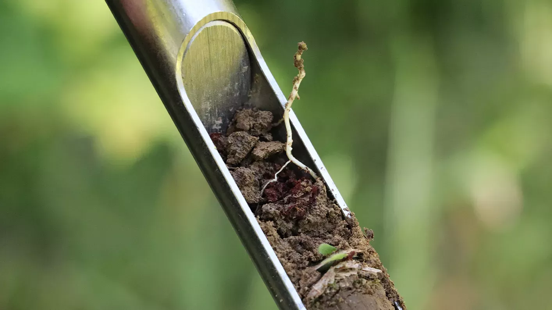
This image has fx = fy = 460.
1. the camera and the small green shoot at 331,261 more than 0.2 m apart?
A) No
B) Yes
A) No
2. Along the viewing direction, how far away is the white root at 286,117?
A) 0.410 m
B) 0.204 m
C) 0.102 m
C) 0.102 m
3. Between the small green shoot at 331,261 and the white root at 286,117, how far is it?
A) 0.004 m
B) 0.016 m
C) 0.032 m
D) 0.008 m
C) 0.032 m
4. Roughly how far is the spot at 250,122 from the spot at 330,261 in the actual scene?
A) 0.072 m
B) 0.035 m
B) 0.035 m
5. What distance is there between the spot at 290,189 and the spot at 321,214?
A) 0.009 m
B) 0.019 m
A) 0.009 m
